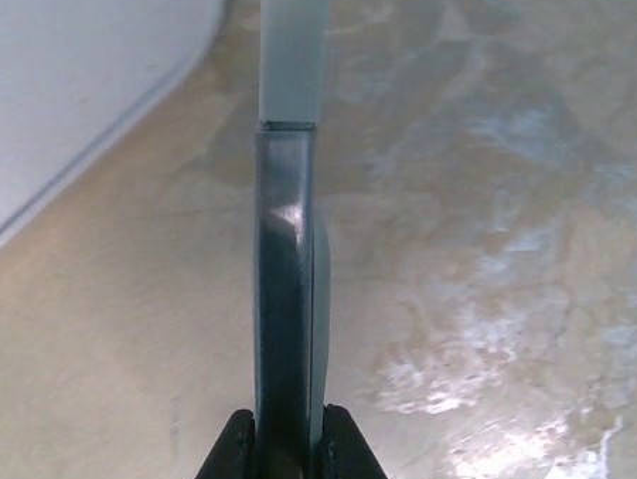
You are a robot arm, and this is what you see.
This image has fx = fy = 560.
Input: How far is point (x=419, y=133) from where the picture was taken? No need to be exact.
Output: The depth is 16 cm.
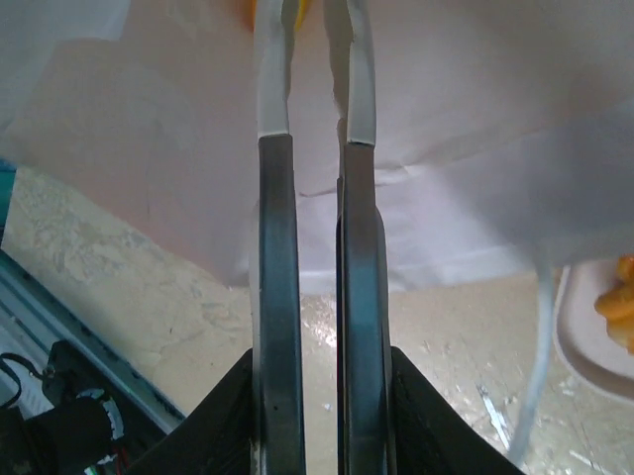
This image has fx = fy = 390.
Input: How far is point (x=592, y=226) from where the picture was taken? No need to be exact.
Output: The depth is 20 cm.
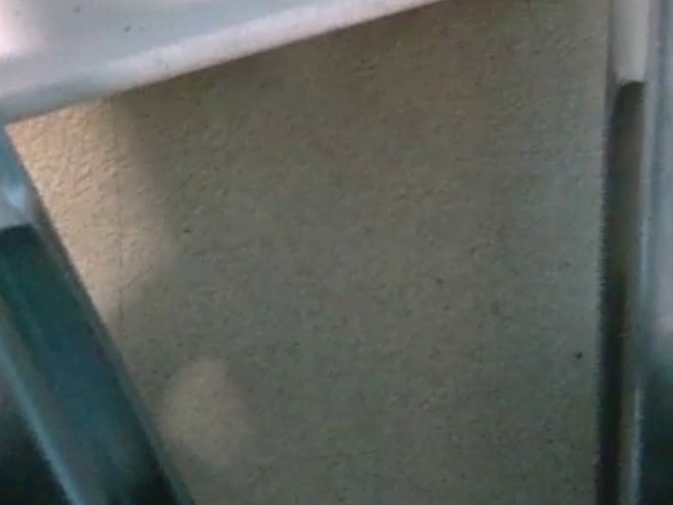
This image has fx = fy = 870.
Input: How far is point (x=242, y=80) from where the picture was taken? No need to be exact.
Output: The depth is 10 cm.
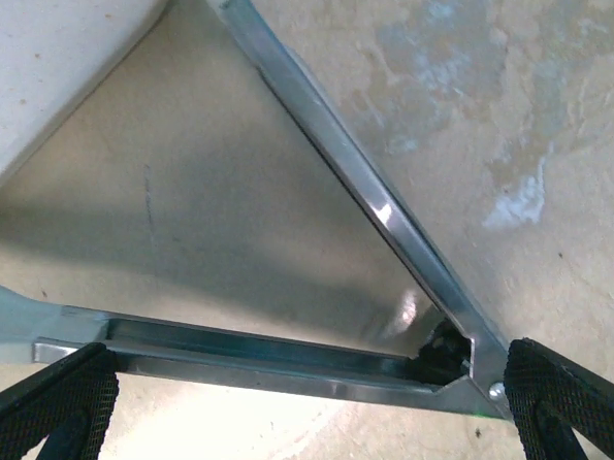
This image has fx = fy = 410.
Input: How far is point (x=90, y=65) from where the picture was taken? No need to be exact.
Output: The depth is 12 cm.
